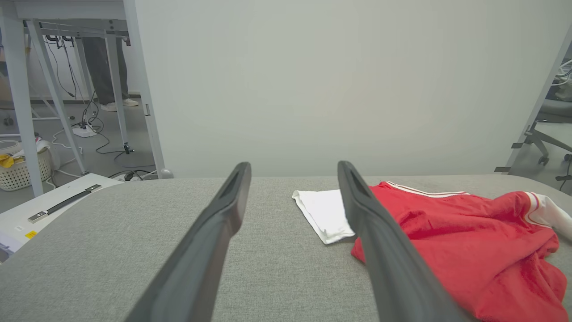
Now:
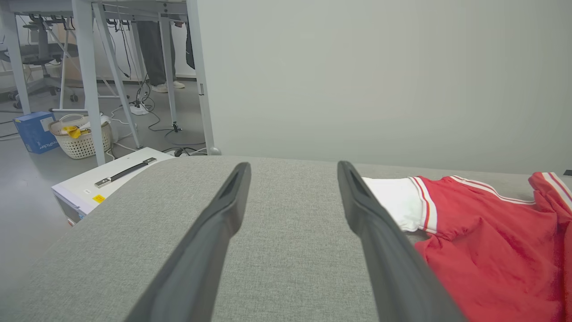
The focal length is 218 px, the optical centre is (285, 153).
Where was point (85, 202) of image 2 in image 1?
[17, 241]
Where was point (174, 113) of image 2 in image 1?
[124, 133]
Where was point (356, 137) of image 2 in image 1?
[308, 150]
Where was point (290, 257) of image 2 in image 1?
[229, 281]
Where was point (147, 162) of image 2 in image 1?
[90, 189]
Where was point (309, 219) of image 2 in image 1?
[252, 238]
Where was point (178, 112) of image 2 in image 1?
[129, 131]
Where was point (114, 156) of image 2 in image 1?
[55, 185]
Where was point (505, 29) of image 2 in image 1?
[428, 47]
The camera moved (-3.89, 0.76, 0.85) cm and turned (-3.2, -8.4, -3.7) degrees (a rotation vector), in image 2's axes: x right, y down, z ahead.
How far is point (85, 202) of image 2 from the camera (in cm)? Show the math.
In image 1: (17, 241)
Lens distortion: too large to triangulate
Depth by eye ≈ 54.4 cm
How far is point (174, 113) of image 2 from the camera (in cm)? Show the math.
In image 1: (124, 133)
Lens distortion: small
Corrected for the turn = (124, 133) rotated by (3.2, 8.4, 3.7) degrees = (170, 114)
Parallax in x = 170 − 174 = -4 px, too small to triangulate
Depth by eye ≈ 138.5 cm
